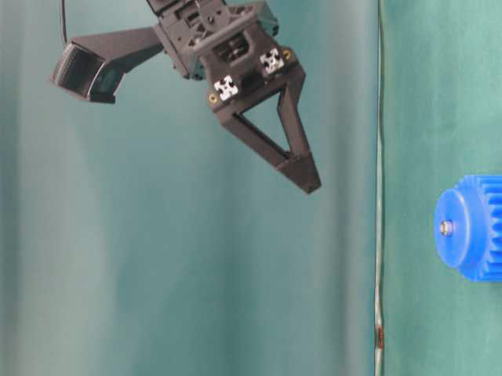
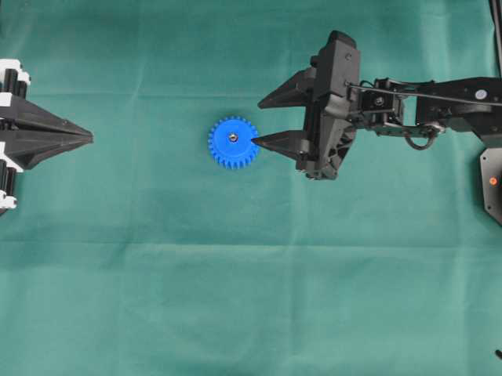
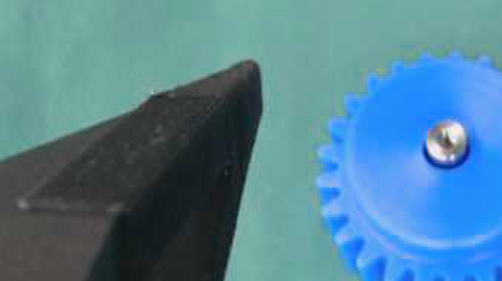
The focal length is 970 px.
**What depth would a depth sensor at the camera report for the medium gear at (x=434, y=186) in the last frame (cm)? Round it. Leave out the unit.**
27

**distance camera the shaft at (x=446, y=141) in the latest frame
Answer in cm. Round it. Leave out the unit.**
27

